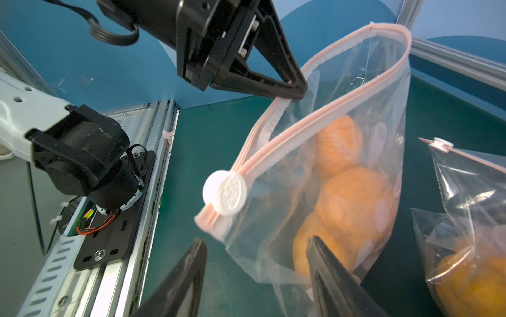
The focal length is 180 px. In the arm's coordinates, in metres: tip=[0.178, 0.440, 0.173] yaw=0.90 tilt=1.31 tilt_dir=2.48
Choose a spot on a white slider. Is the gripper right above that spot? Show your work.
White slider: at (224, 192)
Going straight down, the gripper lands at: (260, 312)
Gap right in the image ~ -0.013 m
Gap up in the image ~ 0.016 m
Image right, in the arm's axes = (cos(yaw), sin(yaw)) = (cos(0.90), sin(0.90)) = (0.622, 0.783)
Image up, in the arm's axes = (-sin(yaw), cos(yaw)) = (-0.783, 0.622)
Move = gap right * image right + gap up * image up = -0.013 * (0.622, 0.783) + 0.016 * (-0.783, 0.622) = (-0.021, 0.000) m
Target = tip + move = (0.178, 0.440) + (-0.021, 0.000) = (0.157, 0.440) m
Distance to move = sqrt((-0.021)**2 + 0.000**2) = 0.021 m
Lined up (within 0.02 m)? 0.021 >= 0.02, so no
